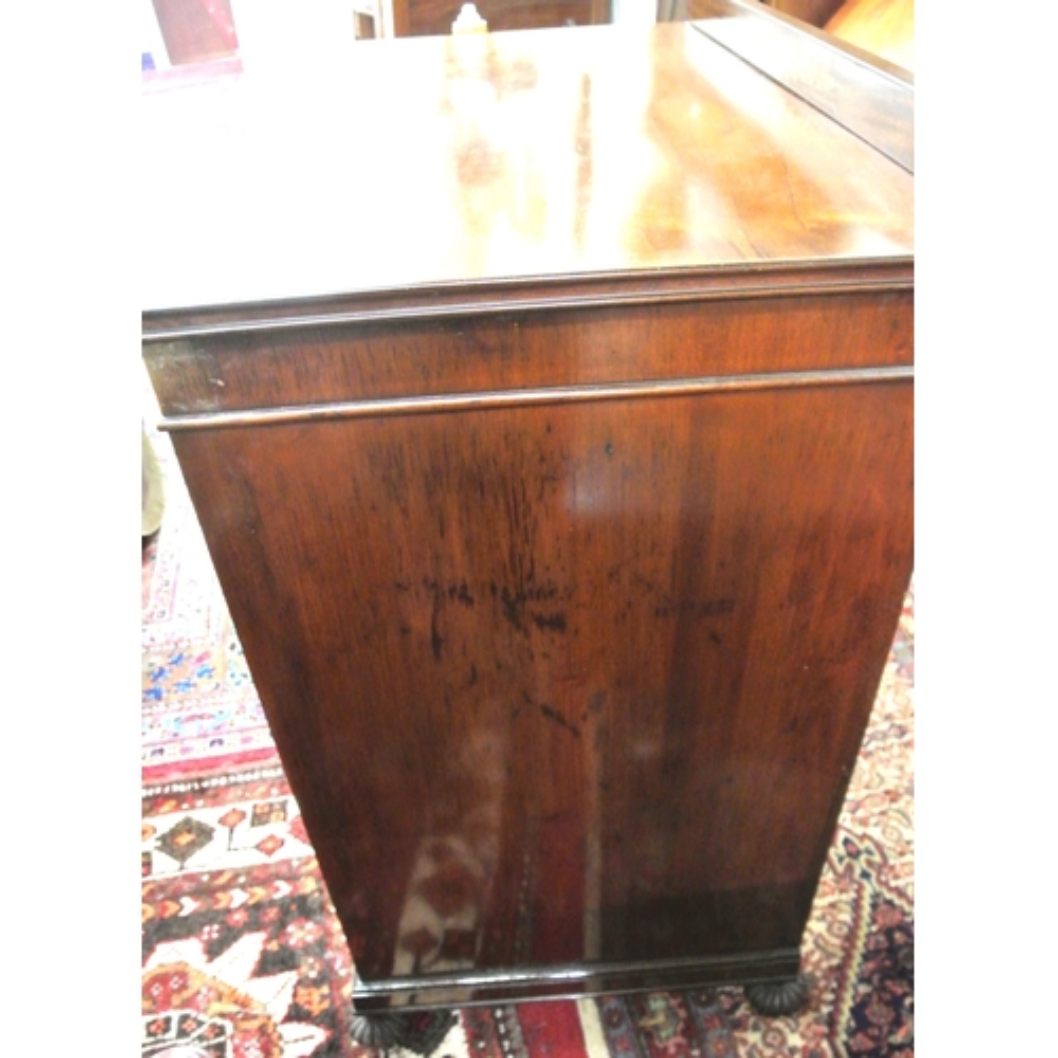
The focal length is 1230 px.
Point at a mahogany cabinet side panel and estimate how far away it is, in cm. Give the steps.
Location: (570, 657)
Edges: (259, 688), (894, 625)
Size in pixels = √((894 - 259)² + (688 - 625)²) = 638 px
Real size ≈ 54.7 cm
Distance from the camera = focal length × real size / size in pixels = 1230 × 54.7 / 638 = 105.5 cm
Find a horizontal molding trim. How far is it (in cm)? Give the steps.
Location: (536, 295)
Edges: (142, 333), (910, 269)
Size in pixels = √((910 - 142)² + (333 - 269)²) = 771 px
Real size ≈ 54.5 cm
Distance from the camera = focal length × real size / size in pixels = 1230 × 54.5 / 771 = 86.9 cm
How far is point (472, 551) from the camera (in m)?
0.994
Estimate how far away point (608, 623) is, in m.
1.046
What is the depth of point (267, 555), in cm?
98.5
